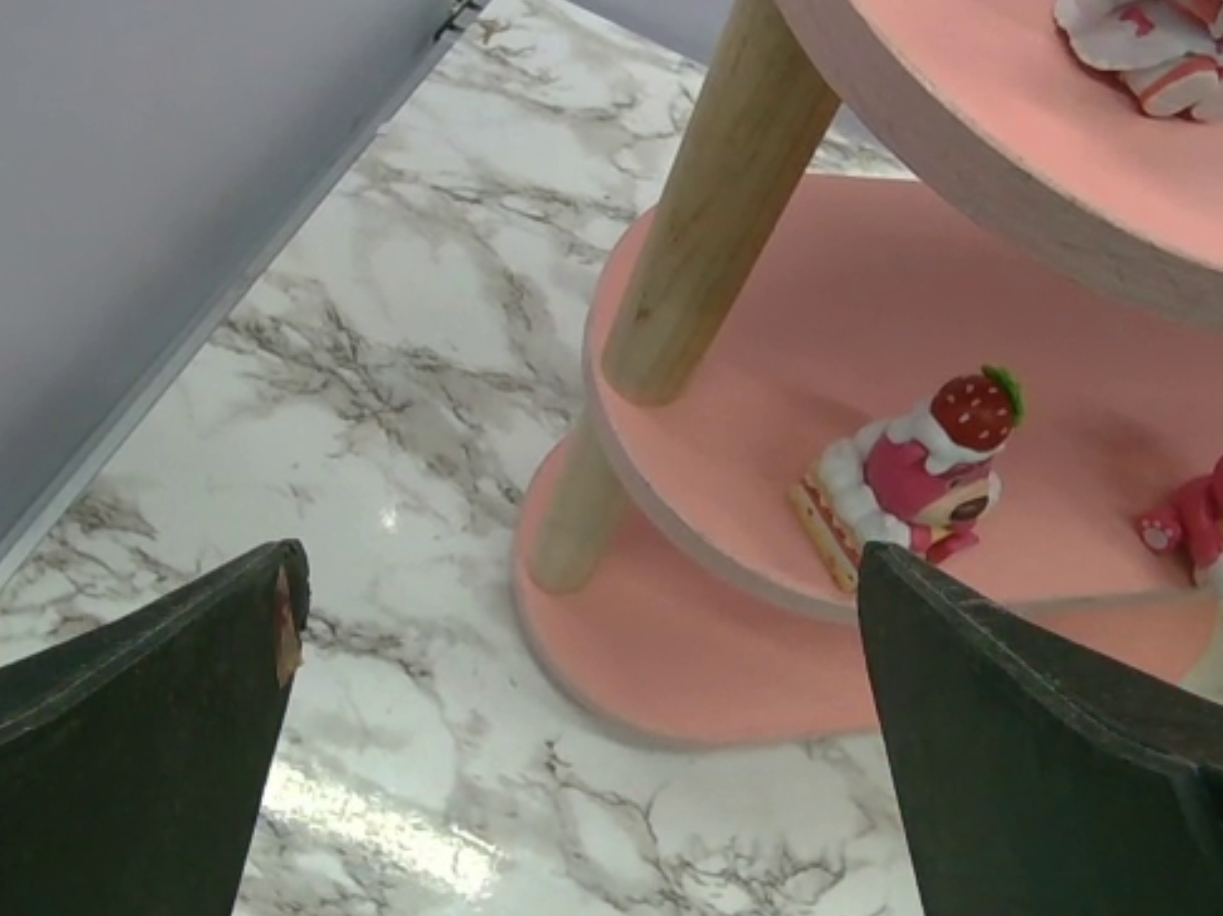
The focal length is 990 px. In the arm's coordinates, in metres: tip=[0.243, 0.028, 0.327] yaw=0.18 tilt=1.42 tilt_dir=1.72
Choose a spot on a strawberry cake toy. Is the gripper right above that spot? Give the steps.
Strawberry cake toy: pixel (912, 481)
Where the gripper would land: (426, 869)
Error right in the image: about 0.104 m
Error up in the image: about 0.067 m
Image right, in the arm's axes = (cos(yaw), sin(yaw)) = (cos(0.18), sin(0.18)) = (0.984, 0.179)
Image up, in the arm's axes = (-sin(yaw), cos(yaw)) = (-0.179, 0.984)
Move = error right * image right + error up * image up = 0.104 * (0.984, 0.179) + 0.067 * (-0.179, 0.984) = (0.090, 0.085) m
New position = tip + move = (0.243, 0.028) + (0.090, 0.085) = (0.333, 0.113) m
Length of the move = sqrt(0.090^2 + 0.085^2) = 0.124 m
Lined up (within 0.02 m)? 0.124 >= 0.02, so no
